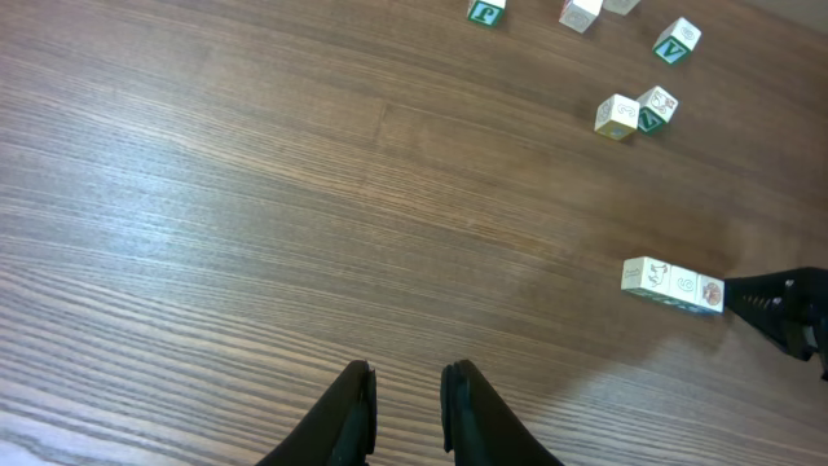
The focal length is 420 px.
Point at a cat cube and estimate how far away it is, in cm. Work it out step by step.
Location: (660, 104)
Opposite edges: (640, 96), (667, 123)
Size in pixels = √((667 − 640)² + (123 − 96)²) = 38 px
Real size ≈ 3.8 cm
Depth = focal length × real size ÷ size in pixels = 420 × 3.8 ÷ 38 = 42.0 cm
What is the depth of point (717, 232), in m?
0.443
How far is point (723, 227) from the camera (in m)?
0.446
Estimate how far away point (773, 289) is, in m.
0.373
